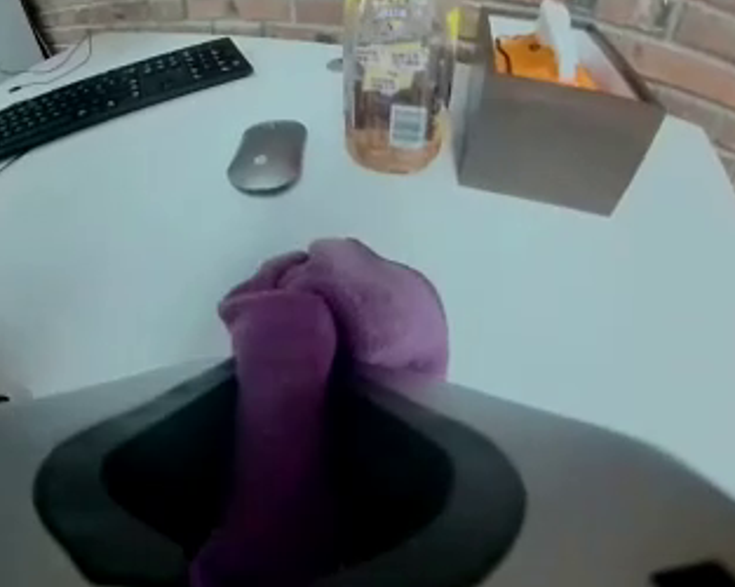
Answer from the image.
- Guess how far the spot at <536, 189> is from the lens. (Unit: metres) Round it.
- About 0.26m.
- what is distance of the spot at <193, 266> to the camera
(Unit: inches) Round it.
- About 9in.
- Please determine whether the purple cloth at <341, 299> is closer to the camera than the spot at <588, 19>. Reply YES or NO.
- YES.
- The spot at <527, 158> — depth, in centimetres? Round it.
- About 24cm.
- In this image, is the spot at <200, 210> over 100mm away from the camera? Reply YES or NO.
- YES.
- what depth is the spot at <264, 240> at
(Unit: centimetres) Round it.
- About 24cm.
